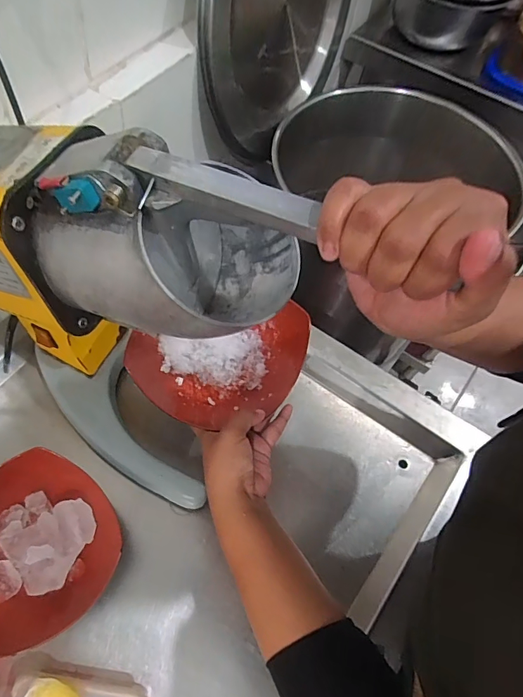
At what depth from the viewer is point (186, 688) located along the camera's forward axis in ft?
1.178

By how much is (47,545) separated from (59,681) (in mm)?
123

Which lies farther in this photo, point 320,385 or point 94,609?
point 320,385

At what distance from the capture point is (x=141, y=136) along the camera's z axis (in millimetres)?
269

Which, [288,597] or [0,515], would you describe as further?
[0,515]

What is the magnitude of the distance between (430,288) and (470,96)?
93.0 cm

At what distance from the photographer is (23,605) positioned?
0.352 m

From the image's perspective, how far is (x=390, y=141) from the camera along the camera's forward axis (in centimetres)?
100.9

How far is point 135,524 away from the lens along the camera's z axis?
17.21 inches

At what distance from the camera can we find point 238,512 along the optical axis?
32.8 centimetres

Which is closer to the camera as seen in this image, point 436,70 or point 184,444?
point 184,444

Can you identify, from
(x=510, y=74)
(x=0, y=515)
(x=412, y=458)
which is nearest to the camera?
(x=0, y=515)

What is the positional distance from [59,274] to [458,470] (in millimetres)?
485

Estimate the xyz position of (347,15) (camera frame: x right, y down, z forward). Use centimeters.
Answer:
(15.5, -67.5, 105.6)

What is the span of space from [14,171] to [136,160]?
112 mm

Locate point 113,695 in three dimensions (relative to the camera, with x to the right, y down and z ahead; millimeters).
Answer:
(-128, 301, 304)

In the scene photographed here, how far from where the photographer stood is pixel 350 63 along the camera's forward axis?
1072 millimetres

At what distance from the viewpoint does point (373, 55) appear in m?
1.056

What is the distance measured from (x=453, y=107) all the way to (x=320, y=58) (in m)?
0.289

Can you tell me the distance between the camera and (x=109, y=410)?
463 mm

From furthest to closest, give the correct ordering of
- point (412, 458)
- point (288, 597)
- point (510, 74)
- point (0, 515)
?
point (510, 74)
point (412, 458)
point (0, 515)
point (288, 597)

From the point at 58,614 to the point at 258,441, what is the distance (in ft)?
0.886

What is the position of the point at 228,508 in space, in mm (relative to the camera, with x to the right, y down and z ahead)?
(-30, 136, 330)
